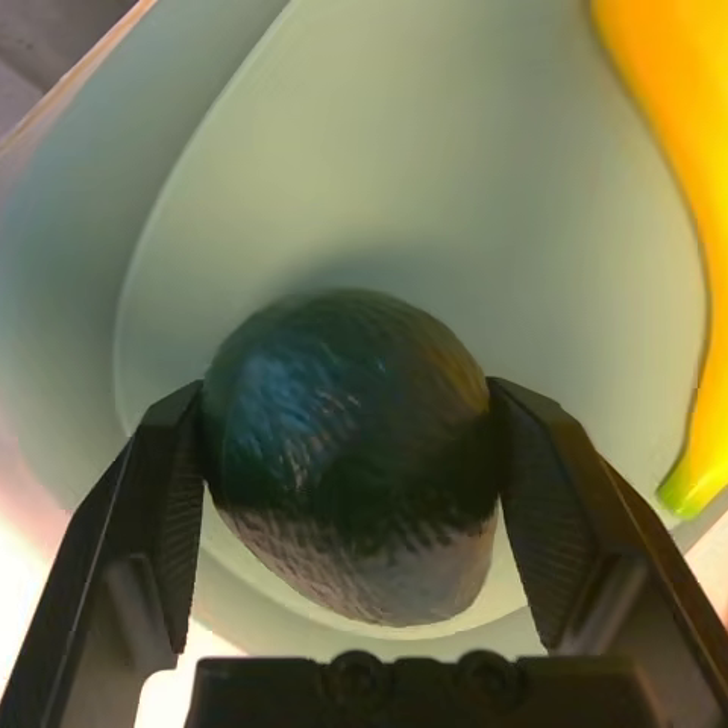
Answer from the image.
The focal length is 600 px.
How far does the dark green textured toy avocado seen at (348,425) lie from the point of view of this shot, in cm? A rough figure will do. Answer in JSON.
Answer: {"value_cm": 10}
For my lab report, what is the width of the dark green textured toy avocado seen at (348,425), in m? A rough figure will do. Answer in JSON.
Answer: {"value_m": 0.05}
